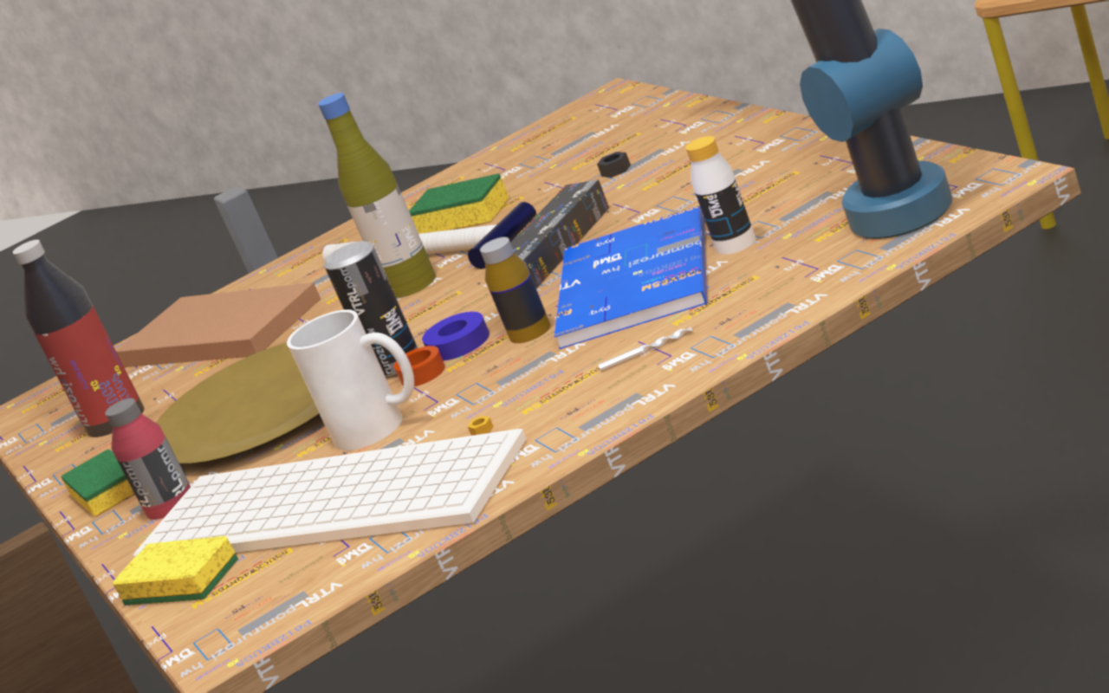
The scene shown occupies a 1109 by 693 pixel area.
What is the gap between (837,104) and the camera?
1786 mm

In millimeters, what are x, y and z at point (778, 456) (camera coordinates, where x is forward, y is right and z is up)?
(3272, 376, -186)

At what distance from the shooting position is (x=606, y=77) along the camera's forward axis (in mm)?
4927

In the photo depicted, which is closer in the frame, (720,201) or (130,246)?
(720,201)

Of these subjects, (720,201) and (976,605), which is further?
(976,605)

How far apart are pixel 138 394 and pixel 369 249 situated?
14.89 inches

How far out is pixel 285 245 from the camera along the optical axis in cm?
524.7

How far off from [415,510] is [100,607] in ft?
7.215

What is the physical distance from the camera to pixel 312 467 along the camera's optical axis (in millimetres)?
1801

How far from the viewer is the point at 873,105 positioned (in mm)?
1783

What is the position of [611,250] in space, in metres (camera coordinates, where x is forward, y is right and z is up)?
(2.018, 0.059, 0.099)

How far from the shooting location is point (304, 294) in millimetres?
2226

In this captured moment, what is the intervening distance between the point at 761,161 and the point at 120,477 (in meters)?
0.763

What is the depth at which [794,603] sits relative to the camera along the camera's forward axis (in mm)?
2869

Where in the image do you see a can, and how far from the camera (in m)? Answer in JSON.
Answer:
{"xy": [370, 298], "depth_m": 1.928}

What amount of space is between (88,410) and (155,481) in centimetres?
28.5

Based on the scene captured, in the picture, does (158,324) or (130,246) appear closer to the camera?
(158,324)

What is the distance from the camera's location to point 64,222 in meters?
6.290
